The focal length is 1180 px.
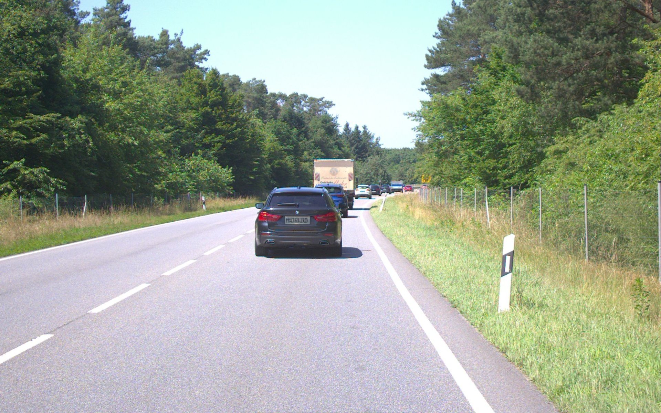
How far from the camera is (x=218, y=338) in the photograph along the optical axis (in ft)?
38.4

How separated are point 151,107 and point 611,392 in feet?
202

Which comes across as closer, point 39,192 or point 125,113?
point 39,192

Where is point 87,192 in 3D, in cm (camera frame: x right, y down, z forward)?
(-1162, -45, 5683)

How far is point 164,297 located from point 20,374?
649 cm

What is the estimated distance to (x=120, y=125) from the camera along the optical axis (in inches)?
2519

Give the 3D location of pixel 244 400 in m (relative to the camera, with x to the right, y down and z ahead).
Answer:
(-0.60, 1.40, 8.37)

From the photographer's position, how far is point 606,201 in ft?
92.8

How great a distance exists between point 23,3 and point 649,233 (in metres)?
36.9

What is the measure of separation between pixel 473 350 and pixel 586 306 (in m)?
4.14

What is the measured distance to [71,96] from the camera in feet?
185

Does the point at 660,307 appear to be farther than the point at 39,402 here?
Yes

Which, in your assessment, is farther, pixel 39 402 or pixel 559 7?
pixel 559 7

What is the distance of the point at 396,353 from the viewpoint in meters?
10.7

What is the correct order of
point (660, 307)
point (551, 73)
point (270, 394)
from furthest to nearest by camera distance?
point (551, 73) > point (660, 307) > point (270, 394)

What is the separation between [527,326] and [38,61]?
1775 inches

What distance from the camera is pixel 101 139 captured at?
52.8 meters

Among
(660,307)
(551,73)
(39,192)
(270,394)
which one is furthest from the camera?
(39,192)

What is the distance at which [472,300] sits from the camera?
14.8 m

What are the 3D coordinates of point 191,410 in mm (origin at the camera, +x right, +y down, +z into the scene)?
(-938, 1413, 8069)

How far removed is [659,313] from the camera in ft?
42.6

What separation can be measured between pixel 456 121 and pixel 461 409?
6039 centimetres

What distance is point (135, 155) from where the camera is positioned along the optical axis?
61461mm
